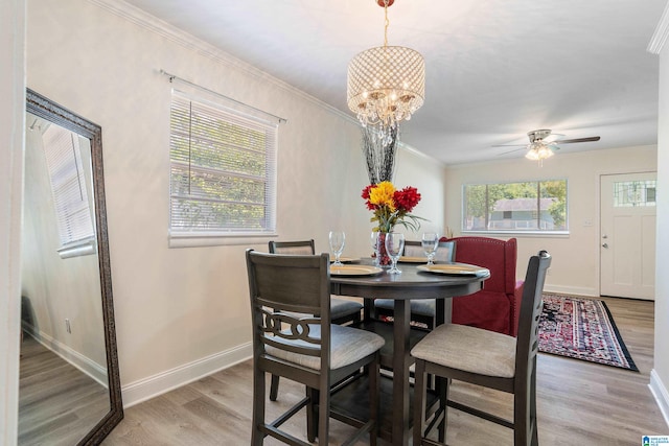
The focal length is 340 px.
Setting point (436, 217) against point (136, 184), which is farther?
point (436, 217)

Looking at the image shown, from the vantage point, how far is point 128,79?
6.93 feet

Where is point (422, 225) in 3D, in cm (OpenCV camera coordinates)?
(168, 4, 641)

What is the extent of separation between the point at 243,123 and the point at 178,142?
24.5 inches

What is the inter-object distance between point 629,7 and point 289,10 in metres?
2.11

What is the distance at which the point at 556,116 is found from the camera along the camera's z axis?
4.04 m

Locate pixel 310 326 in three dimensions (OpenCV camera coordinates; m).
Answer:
(-0.12, 0.53, 1.74)

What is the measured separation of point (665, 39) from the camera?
7.39ft

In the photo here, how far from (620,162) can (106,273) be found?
7154 millimetres

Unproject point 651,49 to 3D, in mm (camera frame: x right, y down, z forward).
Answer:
(2318, -1268, 2467)

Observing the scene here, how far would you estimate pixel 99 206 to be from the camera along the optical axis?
192cm

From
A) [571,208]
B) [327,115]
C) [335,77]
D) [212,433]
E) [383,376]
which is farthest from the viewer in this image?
[571,208]

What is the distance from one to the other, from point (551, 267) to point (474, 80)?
14.4 ft

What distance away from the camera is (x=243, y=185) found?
288cm

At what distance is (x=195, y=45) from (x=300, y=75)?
0.90 m

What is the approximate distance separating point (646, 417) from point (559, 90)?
2803 mm

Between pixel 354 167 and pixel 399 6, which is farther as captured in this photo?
pixel 354 167

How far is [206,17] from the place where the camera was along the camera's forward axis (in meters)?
2.21

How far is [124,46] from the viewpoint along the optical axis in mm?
2104

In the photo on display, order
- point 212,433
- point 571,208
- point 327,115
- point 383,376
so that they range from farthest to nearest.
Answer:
1. point 571,208
2. point 327,115
3. point 383,376
4. point 212,433

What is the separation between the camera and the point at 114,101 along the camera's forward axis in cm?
205

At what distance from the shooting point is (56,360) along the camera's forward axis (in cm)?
153

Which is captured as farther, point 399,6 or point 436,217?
point 436,217
